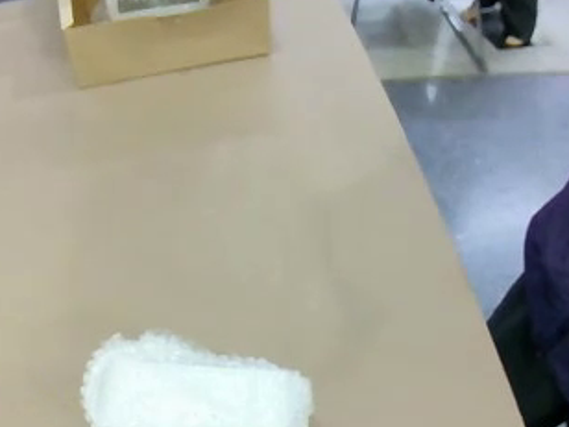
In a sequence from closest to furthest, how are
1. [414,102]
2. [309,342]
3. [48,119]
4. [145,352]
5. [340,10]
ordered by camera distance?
[145,352] < [309,342] < [48,119] < [340,10] < [414,102]

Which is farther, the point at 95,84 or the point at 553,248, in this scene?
the point at 95,84

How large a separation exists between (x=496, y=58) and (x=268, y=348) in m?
2.18

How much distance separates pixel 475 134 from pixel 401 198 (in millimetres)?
1574

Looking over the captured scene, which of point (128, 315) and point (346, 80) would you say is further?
point (346, 80)

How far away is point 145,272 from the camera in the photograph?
1.940 ft

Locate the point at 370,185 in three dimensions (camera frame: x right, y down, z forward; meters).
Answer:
(0.086, -0.028, 0.668)

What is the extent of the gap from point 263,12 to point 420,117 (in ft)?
4.85

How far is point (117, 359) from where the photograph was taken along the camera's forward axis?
438 mm

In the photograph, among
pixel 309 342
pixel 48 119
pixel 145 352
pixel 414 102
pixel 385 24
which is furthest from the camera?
pixel 385 24

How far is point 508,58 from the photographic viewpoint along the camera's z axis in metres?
2.43

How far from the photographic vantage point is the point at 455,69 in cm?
236.9

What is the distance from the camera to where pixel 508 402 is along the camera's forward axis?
0.51m

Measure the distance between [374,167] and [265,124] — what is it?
0.13m

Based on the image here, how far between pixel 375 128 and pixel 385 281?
206 mm

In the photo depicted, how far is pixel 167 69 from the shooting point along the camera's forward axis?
0.79 meters

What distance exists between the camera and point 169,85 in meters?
0.78

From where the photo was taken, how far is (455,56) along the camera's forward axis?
242.3 centimetres

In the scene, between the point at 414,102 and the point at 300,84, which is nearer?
the point at 300,84

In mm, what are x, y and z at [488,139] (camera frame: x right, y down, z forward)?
(660, -246, 2110)

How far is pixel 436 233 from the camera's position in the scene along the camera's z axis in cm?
62.6

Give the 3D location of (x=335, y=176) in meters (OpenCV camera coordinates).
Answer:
(0.051, -0.037, 0.675)

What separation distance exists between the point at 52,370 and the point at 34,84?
1.353 feet
